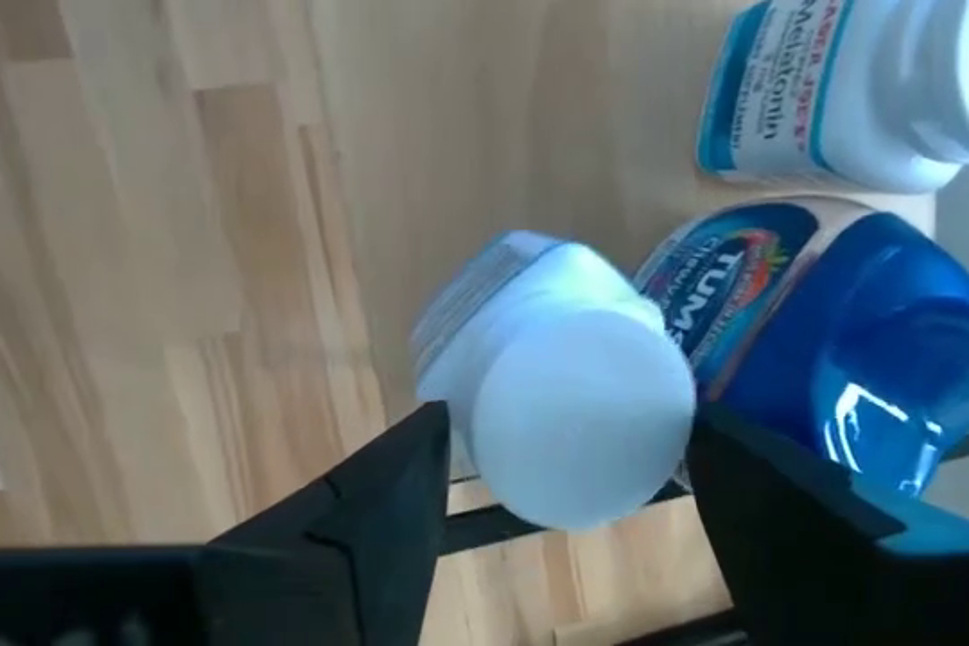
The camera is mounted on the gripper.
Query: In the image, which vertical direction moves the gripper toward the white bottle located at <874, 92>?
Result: Up
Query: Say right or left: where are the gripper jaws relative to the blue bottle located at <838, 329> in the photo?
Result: Left
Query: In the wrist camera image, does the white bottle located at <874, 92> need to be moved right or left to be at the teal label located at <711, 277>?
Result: Left
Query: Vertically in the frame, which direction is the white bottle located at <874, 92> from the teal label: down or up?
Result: Up
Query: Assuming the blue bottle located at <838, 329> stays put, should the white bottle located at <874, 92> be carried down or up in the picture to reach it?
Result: Down
